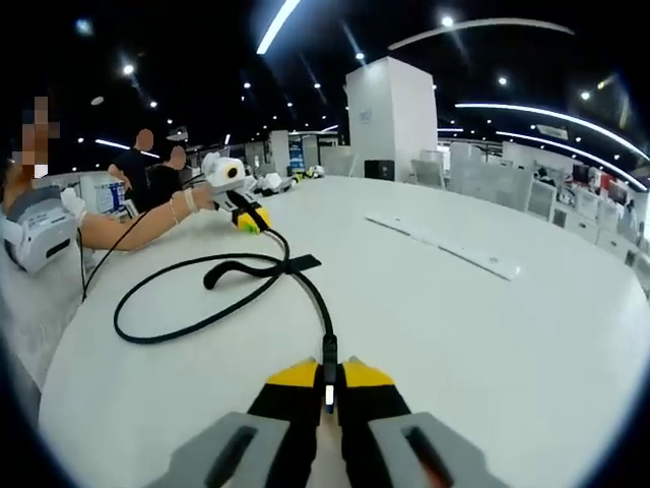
### Would point (x=322, y=340) be farther from the viewpoint than point (x=418, y=124)? (Y/N)
N

### What's the straight distance from point (x=418, y=124) over to point (x=265, y=290)?
133.4 in

### Tell me by how much point (x=340, y=195) is farther from the camera than point (x=265, y=290).
19.5 in

### Taking depth into account, what's the distance between point (x=352, y=98) and point (x=340, y=195)?
126.2 in

### Which object lies further away from the lens, point (x=328, y=346) or point (x=381, y=137)?
point (x=381, y=137)

### Between point (x=328, y=346) and point (x=322, y=340), how far is it?
0.4 in

### Is the gap between the camera and point (x=352, y=98) smaller than 200 in? (Y/N)
Y

